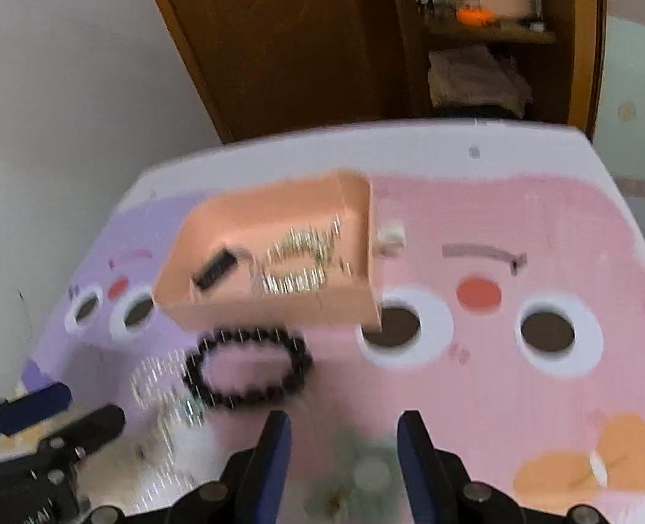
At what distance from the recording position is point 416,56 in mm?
1191

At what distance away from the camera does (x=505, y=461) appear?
6.73 inches

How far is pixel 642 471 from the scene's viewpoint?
0.436 feet

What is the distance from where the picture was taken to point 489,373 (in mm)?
211

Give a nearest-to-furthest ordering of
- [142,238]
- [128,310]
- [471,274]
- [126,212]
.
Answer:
[471,274] < [128,310] < [142,238] < [126,212]

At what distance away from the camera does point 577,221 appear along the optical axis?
11.01 inches

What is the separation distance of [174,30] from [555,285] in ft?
5.183

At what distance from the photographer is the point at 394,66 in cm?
126.5

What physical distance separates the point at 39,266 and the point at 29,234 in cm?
9.2

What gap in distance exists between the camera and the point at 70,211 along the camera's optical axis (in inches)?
34.72

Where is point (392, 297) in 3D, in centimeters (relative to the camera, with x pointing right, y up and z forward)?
(5.2, -2.6, 27.2)

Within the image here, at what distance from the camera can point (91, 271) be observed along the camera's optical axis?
1.393 ft

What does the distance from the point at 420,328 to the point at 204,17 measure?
1497mm

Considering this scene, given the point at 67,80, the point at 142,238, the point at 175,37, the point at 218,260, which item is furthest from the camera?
the point at 175,37

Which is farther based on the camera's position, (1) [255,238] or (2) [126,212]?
(2) [126,212]

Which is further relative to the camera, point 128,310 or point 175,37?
point 175,37

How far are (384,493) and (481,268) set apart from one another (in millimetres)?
181

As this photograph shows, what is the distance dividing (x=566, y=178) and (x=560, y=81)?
0.529m

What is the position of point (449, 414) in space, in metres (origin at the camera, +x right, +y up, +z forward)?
(0.077, -0.090, 0.201)

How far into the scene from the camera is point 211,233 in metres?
0.365

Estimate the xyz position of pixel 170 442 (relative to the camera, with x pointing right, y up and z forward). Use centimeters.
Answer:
(-11.4, -12.7, 23.3)

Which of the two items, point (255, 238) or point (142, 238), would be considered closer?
point (255, 238)

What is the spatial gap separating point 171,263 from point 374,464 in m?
0.230
